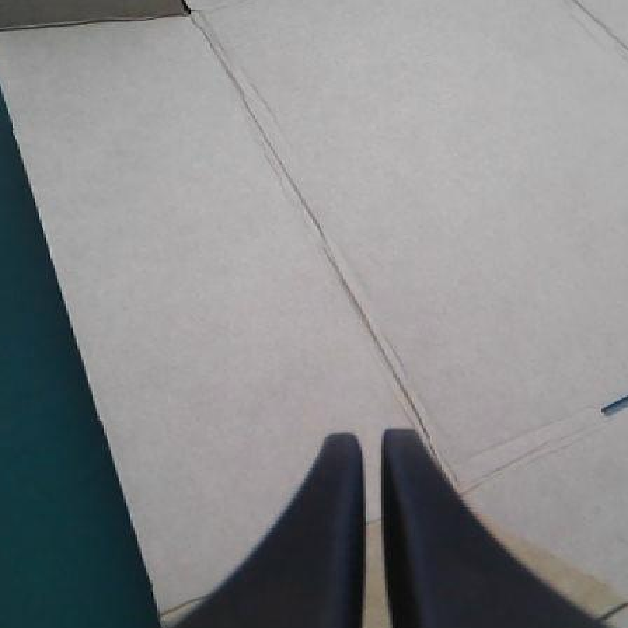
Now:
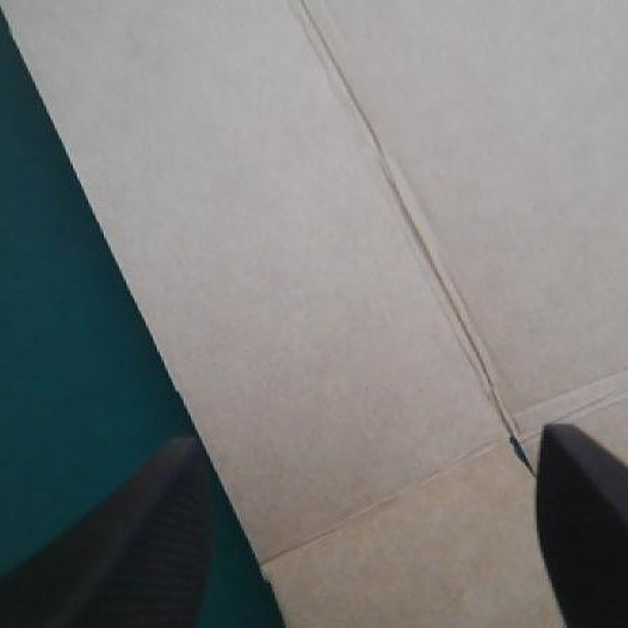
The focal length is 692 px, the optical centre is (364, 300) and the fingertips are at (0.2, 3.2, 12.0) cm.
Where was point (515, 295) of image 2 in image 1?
[448, 354]
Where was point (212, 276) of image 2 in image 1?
[155, 321]
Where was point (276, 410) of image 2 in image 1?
[203, 446]
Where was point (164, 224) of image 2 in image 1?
[116, 276]
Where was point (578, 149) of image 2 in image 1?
[495, 237]
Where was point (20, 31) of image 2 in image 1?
[20, 128]
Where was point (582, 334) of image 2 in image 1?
[514, 387]
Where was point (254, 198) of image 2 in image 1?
[205, 262]
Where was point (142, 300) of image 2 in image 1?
[82, 335]
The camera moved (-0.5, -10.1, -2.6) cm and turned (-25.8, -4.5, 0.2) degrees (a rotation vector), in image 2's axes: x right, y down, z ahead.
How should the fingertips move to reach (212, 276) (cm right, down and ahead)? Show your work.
Same point in image 1: (155, 321)
Lens distortion: small
With the camera's turn undone = (155, 321) rotated by (25.8, 4.5, -0.2) degrees = (197, -5)
Parallax in y = -5 - 276 = -281 px
Pixels from centre = -5 - 300 = -305 px
Depth = (focal length * move down - pixels from centre * move ahead) / parallax = (692 * (-10.1) - (-305) * (-2.6)) / (-281) = (-6989.2 - 793) / (-281) = -7782.2 / (-281) = 27.7 cm
Right of the camera = (x - centre x) * depth / focal length = (212 - 364) * 27.7 / 692 = -6.1 cm
Down from the camera = (y - centre y) * depth / focal length = (276 - 300) * 27.7 / 692 = -1.0 cm
From the fingertips = (right, down, depth) - fingertips = (-6.1, -1.0, 27.7) - (0.2, 3.2, 12.0) = (-6.3, -4.2, 15.7) cm
Is that point where the fingertips would close? no
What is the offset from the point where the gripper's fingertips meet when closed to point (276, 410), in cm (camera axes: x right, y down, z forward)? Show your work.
Same point in image 1: (203, 446)
Lens distortion: small
With the camera's turn undone = (203, 446) rotated by (25.8, 4.5, -0.2) degrees = (259, 129)
Parallax in y = 129 - 410 = -281 px
Pixels from centre = 129 - 300 = -171 px
Depth = (focal length * move down - pixels from centre * move ahead) / parallax = (692 * (-10.1) - (-171) * (-2.6)) / (-281) = (-6989.2 - 444.6) / (-281) = -7433.8 / (-281) = 26.5 cm
Right of the camera = (x - centre x) * depth / focal length = (276 - 364) * 26.5 / 692 = -3.4 cm
Down from the camera = (y - centre y) * depth / focal length = (410 - 300) * 26.5 / 692 = 4.2 cm
From the fingertips = (right, down, depth) - fingertips = (-3.4, 4.2, 26.5) - (0.2, 3.2, 12.0) = (-3.6, 1.0, 14.5) cm
Is that point where the fingertips would close? no
